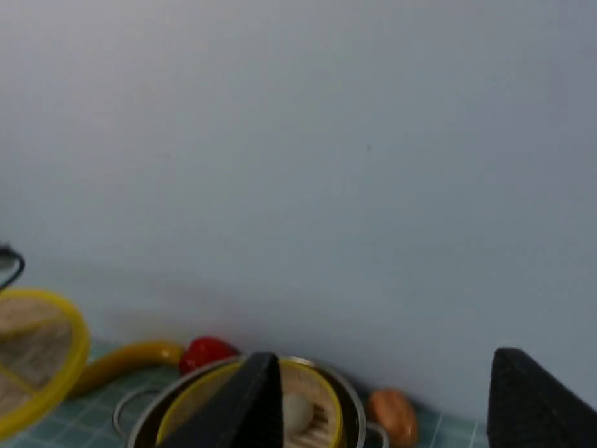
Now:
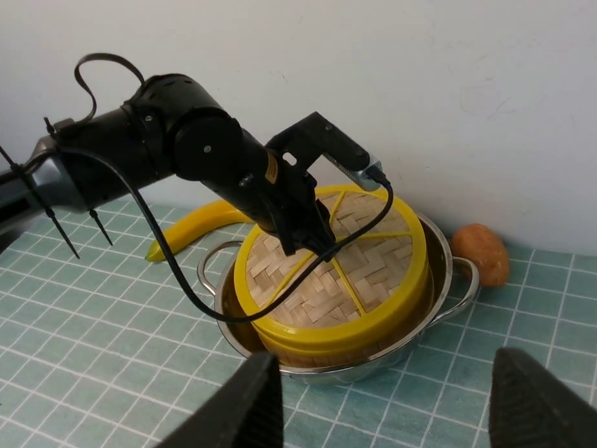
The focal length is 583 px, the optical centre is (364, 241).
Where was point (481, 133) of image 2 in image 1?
[398, 308]
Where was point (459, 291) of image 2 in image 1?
out of view
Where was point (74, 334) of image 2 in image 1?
out of view
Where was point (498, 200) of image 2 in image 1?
[411, 367]
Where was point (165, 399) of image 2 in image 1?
out of view
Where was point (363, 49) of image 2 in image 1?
[300, 227]
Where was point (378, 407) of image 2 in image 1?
out of view
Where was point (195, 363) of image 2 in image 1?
out of view
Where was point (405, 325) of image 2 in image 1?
out of view
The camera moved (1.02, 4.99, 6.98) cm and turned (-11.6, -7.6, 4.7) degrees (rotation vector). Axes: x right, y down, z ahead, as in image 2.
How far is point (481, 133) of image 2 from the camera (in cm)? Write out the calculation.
In image 1: (398, 308)
Lens distortion: small
With the camera's turn undone = (398, 308) rotated by (11.6, 7.6, -4.7) degrees = (477, 183)
Parallax in y = 183 - 133 = 50 px
Pixels from centre = 183 - 241 = -58 px
Depth = (focal length * move down - pixels from centre * move ahead) / parallax = (583 * 4.99 - (-58) * 6.98) / 50 = (2909.17 - (-404.84)) / 50 = 3314.01 / 50 = 66.3 cm
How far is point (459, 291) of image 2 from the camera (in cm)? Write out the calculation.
In image 1: out of view, so can't triangulate
Depth by eye ≈ 72.5 cm
